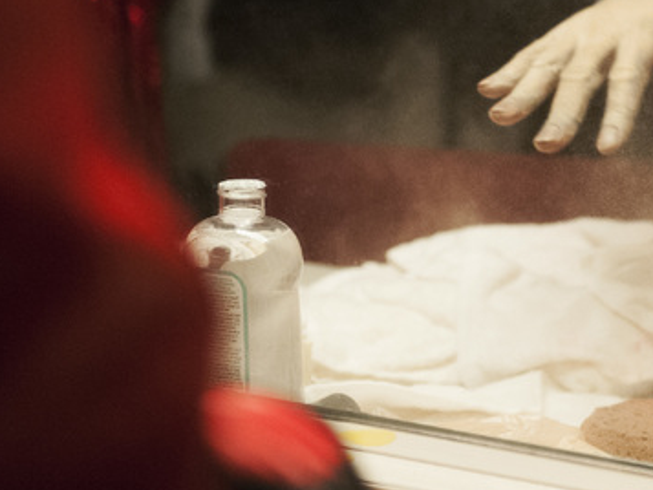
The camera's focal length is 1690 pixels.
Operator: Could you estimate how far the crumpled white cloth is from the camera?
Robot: About 116.5 cm.
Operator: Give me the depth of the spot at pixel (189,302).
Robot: About 53.0 cm.
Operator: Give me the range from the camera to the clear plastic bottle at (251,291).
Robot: About 110.5 cm.
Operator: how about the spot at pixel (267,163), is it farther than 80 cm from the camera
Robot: Yep.
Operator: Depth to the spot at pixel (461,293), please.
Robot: About 119.5 cm.
